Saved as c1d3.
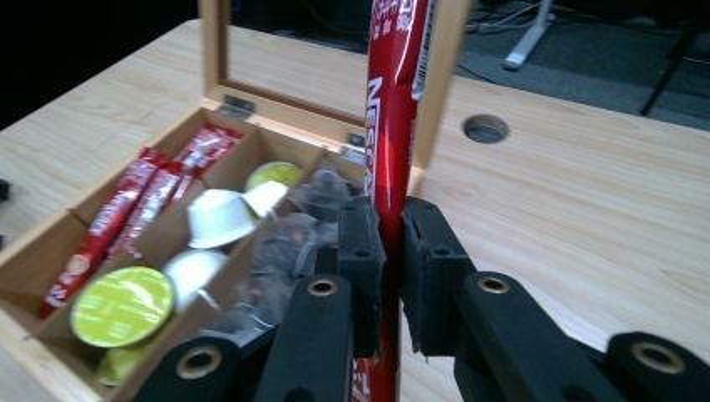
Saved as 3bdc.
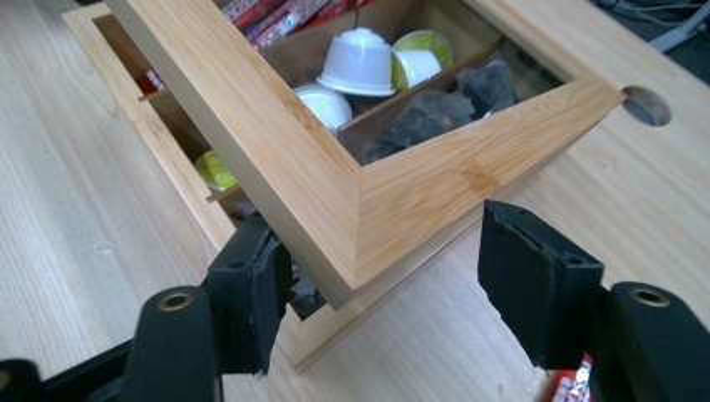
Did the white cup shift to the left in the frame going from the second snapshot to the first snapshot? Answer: yes
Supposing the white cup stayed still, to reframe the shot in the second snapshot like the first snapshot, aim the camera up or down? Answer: up
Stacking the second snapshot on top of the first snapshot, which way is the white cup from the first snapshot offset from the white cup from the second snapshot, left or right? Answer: left
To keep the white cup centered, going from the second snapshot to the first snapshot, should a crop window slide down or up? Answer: down
